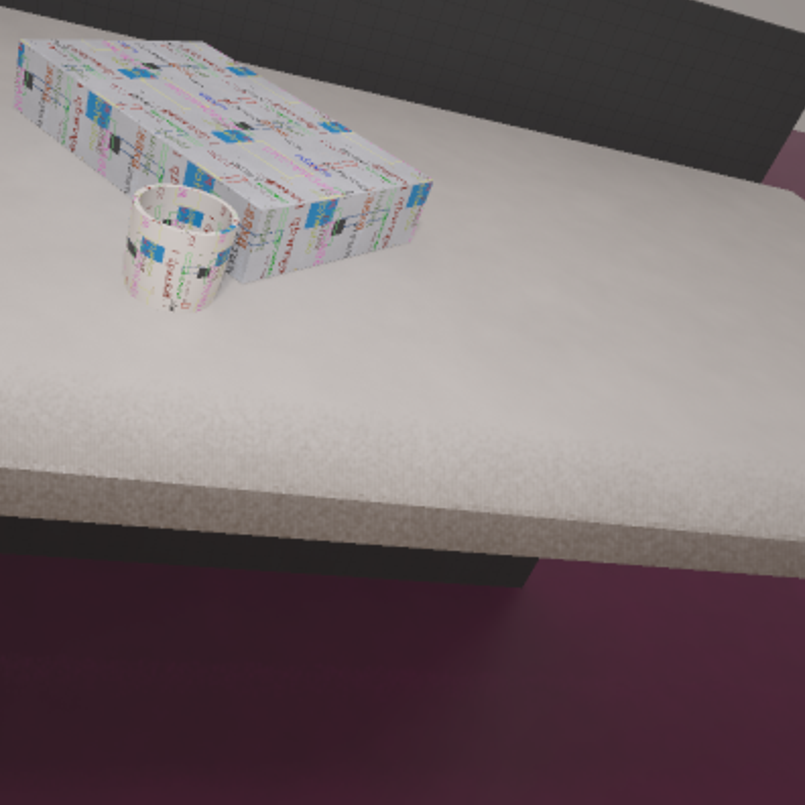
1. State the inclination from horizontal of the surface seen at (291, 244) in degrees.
90 degrees
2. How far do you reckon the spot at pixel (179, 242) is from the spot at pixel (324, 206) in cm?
11.5cm
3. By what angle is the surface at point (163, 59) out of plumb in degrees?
90 degrees
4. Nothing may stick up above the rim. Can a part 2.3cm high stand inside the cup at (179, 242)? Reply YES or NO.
YES
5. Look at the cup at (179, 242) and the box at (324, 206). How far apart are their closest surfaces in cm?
1.6cm
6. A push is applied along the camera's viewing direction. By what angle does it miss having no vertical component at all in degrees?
33 degrees
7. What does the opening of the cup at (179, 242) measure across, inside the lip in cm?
4.9cm
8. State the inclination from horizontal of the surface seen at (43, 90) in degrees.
90 degrees
